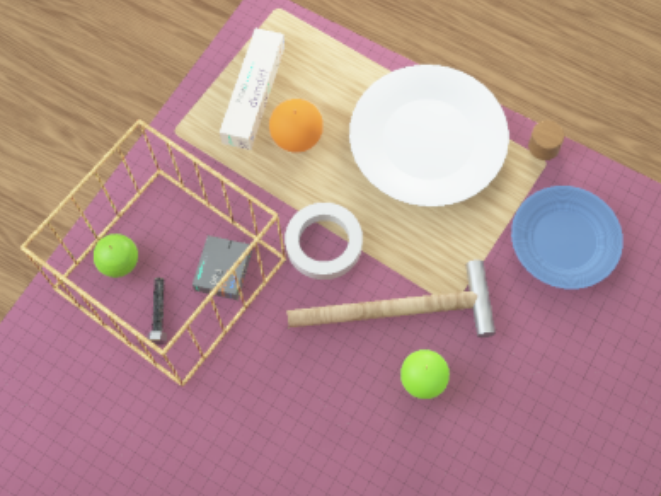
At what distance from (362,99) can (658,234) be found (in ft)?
1.64

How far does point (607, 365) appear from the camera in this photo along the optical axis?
1485mm

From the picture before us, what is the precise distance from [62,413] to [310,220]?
17.60 inches

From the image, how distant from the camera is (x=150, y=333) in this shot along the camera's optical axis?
149.4cm

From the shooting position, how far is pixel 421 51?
108.18 inches

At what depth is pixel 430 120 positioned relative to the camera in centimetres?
163.1

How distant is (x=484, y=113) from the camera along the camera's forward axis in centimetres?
162.3

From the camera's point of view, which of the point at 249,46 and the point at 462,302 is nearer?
the point at 462,302

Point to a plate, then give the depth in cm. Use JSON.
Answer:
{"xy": [566, 237], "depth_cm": 155.3}

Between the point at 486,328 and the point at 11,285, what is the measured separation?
1.45 meters

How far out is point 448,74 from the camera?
1.64 m

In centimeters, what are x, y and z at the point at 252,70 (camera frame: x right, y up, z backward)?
(-12.2, 27.9, -163.0)

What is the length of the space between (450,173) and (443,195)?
47 millimetres

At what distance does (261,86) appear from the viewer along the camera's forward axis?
1.62 metres

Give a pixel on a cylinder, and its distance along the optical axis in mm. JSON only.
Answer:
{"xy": [546, 140], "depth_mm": 1571}

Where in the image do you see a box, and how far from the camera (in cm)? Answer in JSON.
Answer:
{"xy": [252, 89], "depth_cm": 161.8}

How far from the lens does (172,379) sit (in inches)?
58.62

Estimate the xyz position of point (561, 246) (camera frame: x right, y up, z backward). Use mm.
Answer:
(346, 3, -1549)

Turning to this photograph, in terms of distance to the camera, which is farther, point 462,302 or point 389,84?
point 389,84
